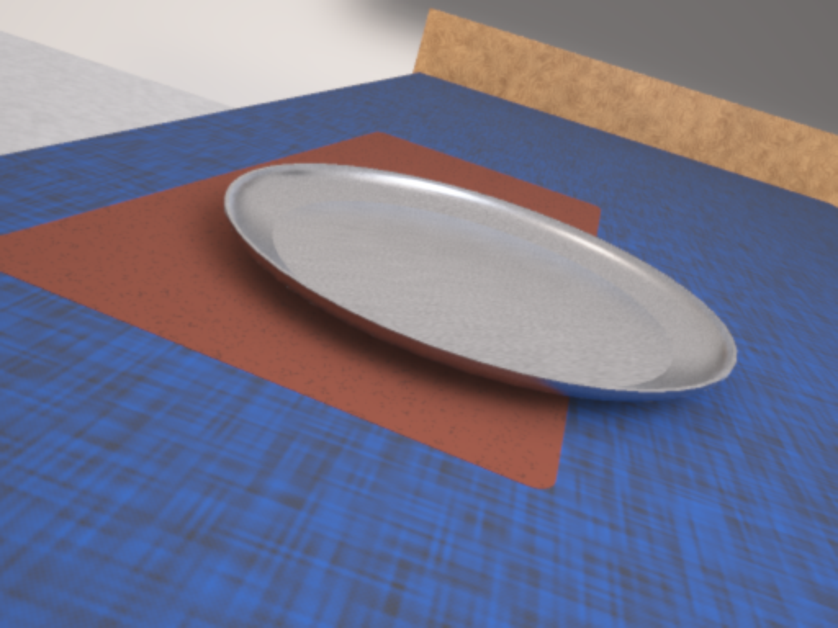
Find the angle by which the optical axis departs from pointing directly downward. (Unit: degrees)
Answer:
67°
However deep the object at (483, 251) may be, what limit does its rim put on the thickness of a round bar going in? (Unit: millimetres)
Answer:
236 mm
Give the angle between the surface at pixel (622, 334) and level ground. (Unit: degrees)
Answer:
0°
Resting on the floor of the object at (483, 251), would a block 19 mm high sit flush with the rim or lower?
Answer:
No
